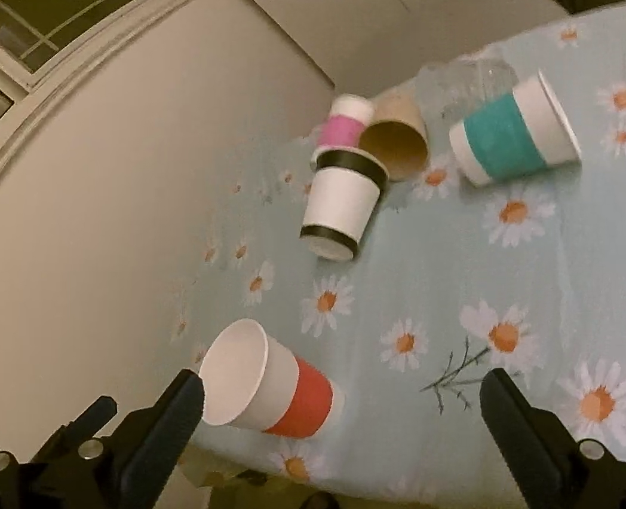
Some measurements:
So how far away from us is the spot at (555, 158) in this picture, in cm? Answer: 20.9
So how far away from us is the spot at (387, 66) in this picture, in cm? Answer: 65.3
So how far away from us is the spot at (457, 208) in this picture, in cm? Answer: 28.4
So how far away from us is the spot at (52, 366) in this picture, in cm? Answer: 60.3
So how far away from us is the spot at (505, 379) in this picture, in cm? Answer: 9.4
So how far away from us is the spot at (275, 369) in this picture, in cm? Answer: 20.7
